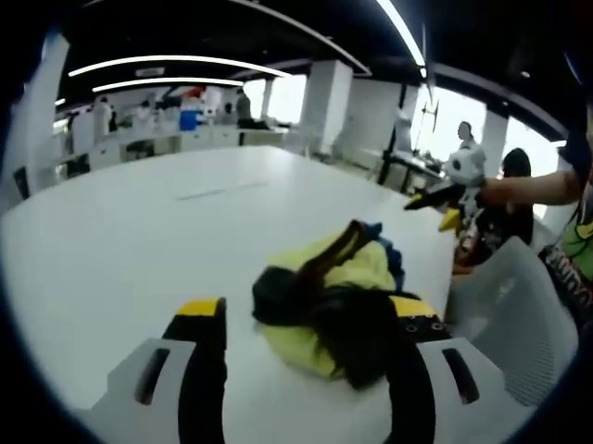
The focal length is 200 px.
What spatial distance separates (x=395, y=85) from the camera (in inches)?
143.33

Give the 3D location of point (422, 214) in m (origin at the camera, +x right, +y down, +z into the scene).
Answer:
(0.420, -0.018, 0.615)

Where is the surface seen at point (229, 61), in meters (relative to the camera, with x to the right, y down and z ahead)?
(-1.982, -4.178, 3.698)

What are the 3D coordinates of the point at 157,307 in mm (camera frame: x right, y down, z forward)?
(-182, 110, 176)

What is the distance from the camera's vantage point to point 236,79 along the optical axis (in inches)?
204.21

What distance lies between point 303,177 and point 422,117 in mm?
1709

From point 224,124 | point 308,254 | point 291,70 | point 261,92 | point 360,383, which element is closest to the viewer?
point 360,383

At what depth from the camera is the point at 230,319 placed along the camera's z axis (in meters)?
0.20

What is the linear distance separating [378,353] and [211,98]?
22.059 ft

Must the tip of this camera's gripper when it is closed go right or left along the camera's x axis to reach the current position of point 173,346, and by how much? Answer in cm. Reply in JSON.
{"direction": "left", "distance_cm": 5.2}

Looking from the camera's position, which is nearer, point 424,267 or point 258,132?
point 424,267

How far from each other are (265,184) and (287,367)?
1.737 feet

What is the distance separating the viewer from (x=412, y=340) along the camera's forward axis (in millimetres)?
62

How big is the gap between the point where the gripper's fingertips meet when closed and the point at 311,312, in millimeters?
79

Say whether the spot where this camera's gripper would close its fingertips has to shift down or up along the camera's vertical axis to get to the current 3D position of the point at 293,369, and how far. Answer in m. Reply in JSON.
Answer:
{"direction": "down", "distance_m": 0.102}

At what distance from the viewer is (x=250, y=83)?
17.629 feet

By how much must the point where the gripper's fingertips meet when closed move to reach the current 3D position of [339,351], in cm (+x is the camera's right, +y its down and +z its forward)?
(3.9, 8.7, 4.3)

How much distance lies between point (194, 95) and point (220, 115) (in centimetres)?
186.7

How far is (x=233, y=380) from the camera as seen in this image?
13.3cm

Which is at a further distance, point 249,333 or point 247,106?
point 247,106

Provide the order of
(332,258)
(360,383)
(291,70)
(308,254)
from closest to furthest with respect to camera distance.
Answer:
(360,383), (332,258), (308,254), (291,70)

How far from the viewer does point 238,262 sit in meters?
0.28

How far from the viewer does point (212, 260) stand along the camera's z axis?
0.28 m

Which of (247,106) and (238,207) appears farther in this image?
(247,106)

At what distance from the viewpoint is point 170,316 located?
173mm

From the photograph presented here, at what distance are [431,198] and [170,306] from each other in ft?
1.48

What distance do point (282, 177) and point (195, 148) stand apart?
1.97m
